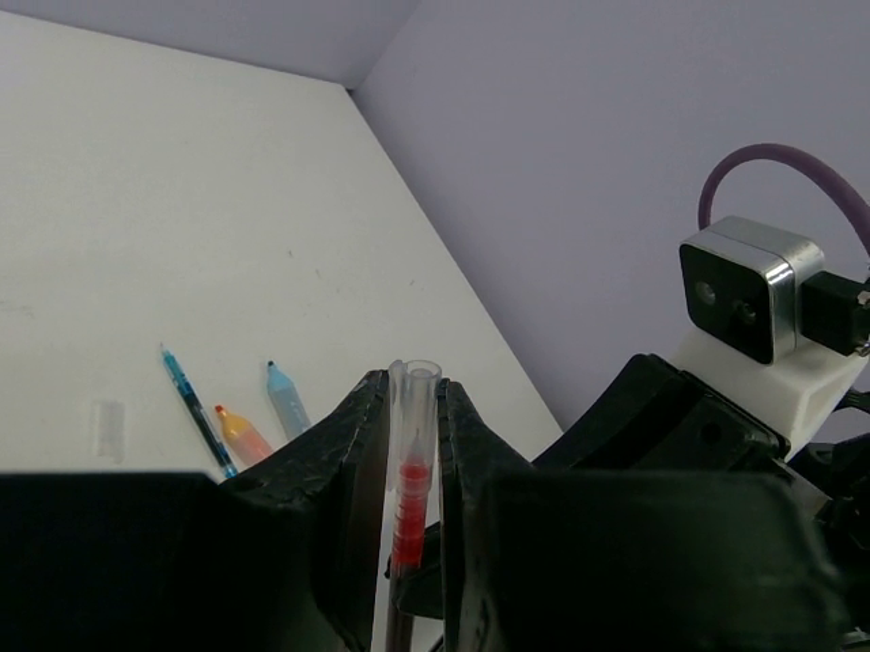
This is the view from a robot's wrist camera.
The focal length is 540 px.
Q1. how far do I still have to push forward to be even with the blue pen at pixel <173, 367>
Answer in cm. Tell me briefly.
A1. Roughly 16.3cm ahead of the tips.

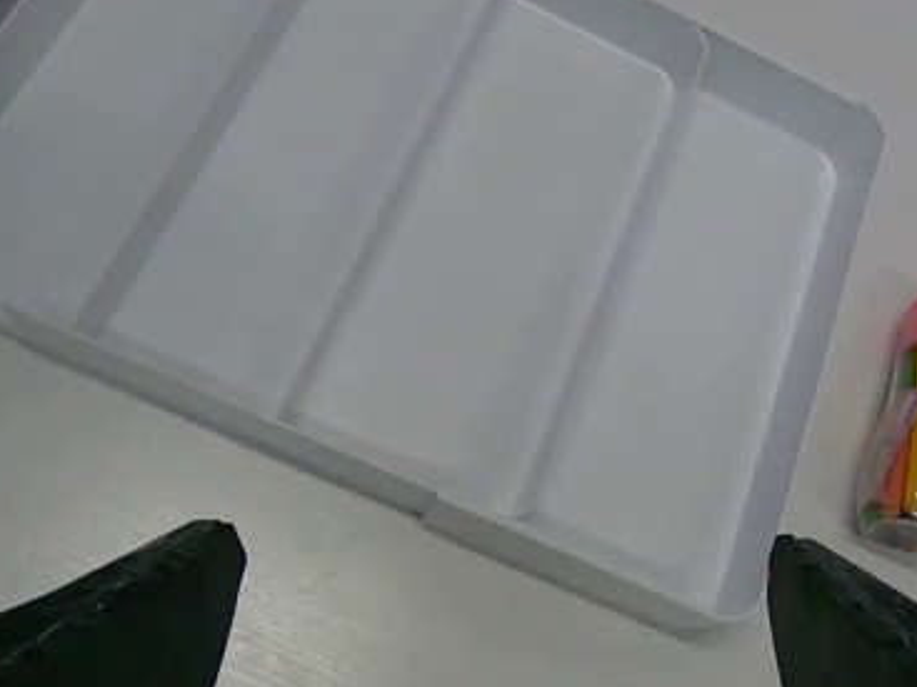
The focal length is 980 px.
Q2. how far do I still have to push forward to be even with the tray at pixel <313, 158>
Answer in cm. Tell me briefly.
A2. Roughly 28.7cm ahead of the tips.

